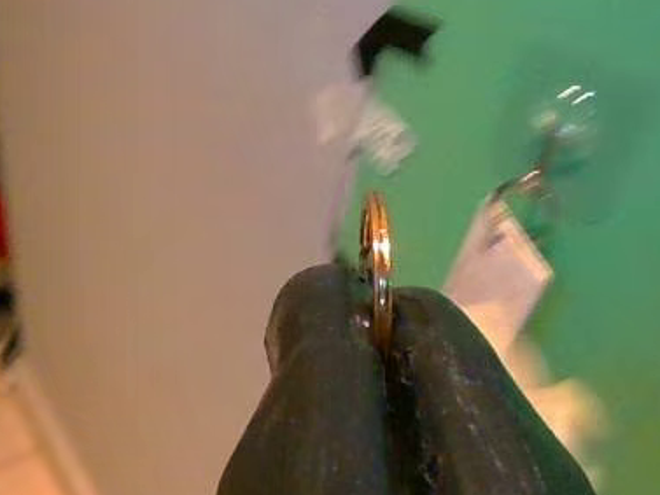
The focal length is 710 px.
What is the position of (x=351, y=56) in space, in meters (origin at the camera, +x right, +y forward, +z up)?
(0.009, 0.290, 0.079)

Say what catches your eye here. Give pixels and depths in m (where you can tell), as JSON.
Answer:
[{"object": "tag", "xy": [501, 266], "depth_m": 0.234}, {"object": "hook", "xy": [557, 118], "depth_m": 0.209}, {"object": "gold key ring", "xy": [375, 259]}]

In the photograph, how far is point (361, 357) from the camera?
7.3 cm

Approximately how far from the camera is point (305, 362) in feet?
0.233

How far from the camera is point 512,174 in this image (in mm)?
224

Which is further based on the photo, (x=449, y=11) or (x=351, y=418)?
(x=449, y=11)

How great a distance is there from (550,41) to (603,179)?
4.3 centimetres

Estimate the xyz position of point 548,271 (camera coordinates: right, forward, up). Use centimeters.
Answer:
(6.8, 22.1, -0.8)

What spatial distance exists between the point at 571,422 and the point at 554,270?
0.166 ft

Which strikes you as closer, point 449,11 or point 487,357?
point 487,357

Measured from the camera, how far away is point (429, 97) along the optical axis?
0.807 ft

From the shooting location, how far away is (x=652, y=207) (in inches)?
7.62

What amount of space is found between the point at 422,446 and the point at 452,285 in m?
0.191

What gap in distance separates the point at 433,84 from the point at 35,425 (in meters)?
0.896

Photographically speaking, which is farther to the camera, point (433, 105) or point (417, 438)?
point (433, 105)

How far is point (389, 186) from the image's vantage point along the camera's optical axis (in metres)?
0.271

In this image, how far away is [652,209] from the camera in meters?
0.194

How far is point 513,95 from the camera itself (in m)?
0.218
